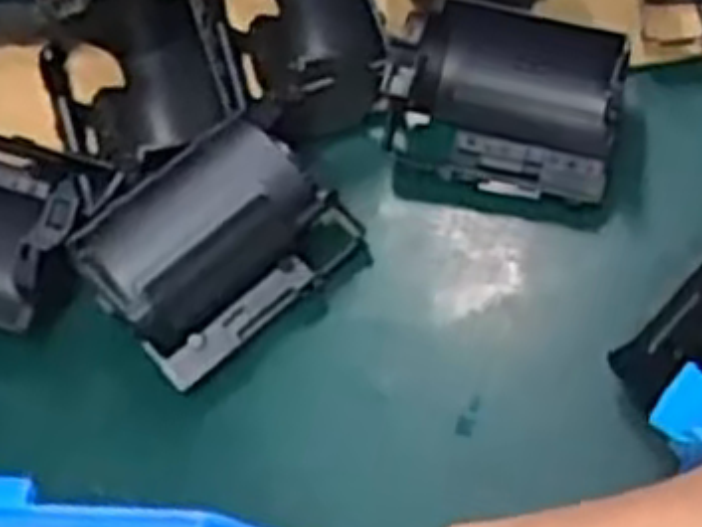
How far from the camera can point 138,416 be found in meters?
0.42

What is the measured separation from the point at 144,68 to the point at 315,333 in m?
0.10

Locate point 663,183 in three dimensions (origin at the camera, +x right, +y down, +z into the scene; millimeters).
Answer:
(100, -26, 419)

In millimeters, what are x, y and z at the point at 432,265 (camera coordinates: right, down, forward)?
(26, 1, 420)

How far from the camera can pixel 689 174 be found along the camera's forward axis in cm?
41.9

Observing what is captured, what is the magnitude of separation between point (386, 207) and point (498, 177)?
37 mm

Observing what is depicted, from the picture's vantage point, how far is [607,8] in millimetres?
438

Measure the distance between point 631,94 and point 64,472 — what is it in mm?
211

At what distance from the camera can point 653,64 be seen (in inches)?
16.80

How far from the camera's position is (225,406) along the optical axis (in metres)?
0.42

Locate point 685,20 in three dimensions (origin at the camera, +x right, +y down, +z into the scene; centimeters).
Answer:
(11.1, -8.1, 43.1)

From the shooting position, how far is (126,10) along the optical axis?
17.80 inches

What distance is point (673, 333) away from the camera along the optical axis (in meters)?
0.35

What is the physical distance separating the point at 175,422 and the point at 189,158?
8.2cm

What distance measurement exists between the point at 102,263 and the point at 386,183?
0.313ft

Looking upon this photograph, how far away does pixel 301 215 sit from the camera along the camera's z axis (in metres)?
0.39

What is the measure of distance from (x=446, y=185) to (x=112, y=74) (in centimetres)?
11.6

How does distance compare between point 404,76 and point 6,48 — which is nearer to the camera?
point 404,76

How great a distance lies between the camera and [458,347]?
420 mm
